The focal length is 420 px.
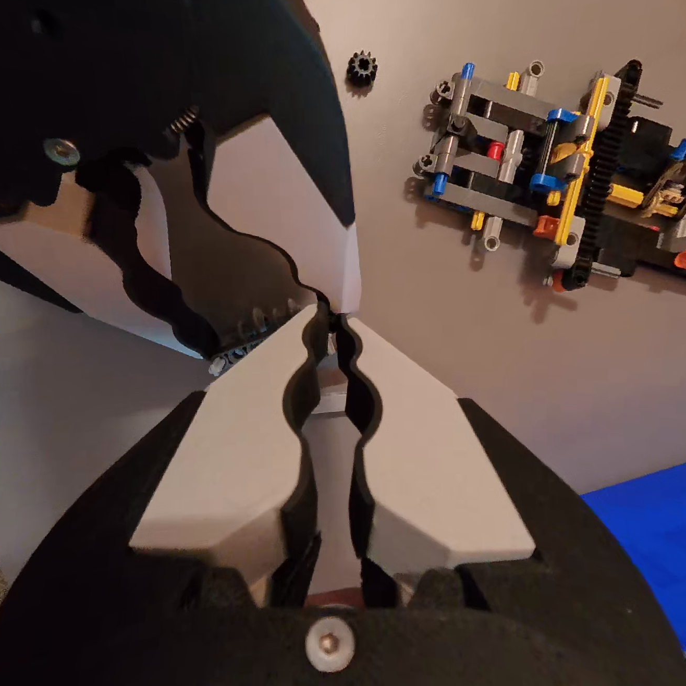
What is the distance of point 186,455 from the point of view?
7.8 cm

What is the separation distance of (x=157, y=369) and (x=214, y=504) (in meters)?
0.140

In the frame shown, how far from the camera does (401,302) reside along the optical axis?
20.5 cm

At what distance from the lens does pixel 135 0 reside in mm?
62

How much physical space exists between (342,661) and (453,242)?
18.5 centimetres

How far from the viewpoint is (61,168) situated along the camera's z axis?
0.276 ft

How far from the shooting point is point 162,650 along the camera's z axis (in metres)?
0.047

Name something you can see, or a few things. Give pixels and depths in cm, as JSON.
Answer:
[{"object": "main lego chassis", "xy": [609, 178], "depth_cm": 19.3}, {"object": "black gear", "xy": [362, 69], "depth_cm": 18.9}]

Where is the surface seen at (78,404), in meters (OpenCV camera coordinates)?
(-0.121, 0.028, 0.189)

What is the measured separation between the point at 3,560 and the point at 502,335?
262mm

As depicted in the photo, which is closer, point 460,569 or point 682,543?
point 460,569

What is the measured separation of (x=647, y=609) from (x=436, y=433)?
40 mm

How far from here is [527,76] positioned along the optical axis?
0.195 meters

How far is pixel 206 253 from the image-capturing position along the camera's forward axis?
19.1 cm

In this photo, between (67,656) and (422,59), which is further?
(422,59)

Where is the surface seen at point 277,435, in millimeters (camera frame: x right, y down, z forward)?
(-13, 18, 83)

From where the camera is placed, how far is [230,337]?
7.08 inches

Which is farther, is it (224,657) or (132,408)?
(132,408)
